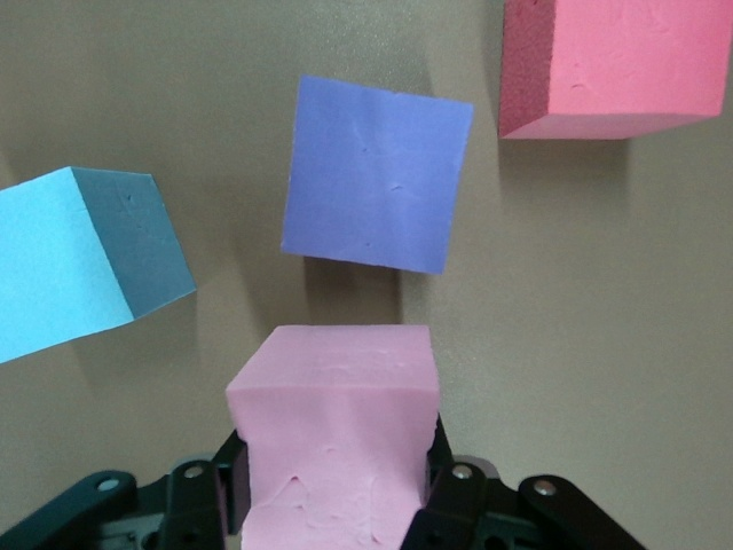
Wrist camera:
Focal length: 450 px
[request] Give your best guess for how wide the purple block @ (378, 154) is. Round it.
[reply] 2 inches.
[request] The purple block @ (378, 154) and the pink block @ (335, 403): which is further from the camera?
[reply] The purple block.
